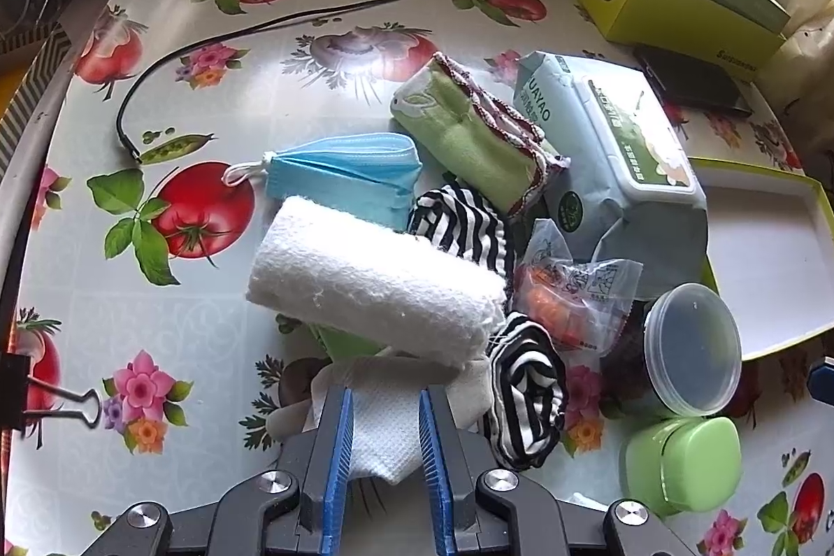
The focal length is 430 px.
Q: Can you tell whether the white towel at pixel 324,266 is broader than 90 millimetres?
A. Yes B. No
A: B. No
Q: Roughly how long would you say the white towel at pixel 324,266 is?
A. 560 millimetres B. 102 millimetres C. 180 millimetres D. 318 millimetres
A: B. 102 millimetres
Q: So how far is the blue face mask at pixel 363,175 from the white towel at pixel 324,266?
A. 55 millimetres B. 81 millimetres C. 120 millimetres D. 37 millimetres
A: B. 81 millimetres
